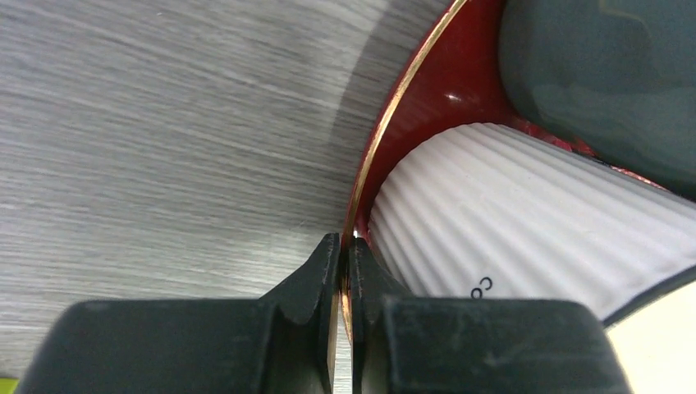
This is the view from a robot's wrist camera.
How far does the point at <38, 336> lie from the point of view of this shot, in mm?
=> 32 mm
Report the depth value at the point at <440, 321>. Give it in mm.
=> 35 mm
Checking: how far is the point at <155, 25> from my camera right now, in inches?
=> 4 in
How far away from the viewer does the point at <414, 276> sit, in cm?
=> 12 cm
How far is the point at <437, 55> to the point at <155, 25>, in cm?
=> 10 cm
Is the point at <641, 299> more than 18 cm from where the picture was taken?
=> no
